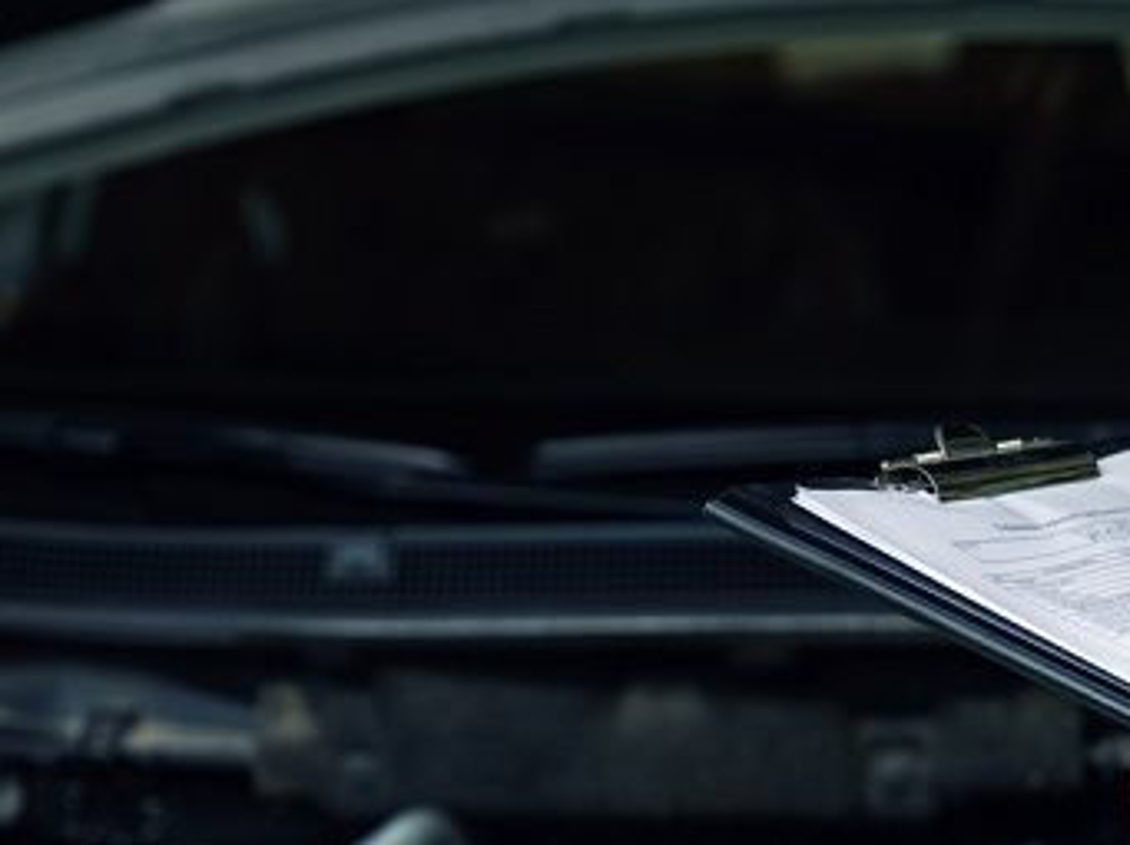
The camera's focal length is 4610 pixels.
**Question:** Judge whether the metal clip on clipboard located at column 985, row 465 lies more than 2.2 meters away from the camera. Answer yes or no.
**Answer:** No

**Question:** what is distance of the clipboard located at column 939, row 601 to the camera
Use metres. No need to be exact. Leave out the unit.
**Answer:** 1.3

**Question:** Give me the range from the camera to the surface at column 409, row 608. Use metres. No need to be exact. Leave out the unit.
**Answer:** 1.9

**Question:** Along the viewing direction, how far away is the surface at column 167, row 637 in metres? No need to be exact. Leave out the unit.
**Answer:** 1.9

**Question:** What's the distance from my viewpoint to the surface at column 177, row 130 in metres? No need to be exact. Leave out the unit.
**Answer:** 2.1

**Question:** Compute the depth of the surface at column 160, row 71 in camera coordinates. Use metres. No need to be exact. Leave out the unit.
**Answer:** 2.1

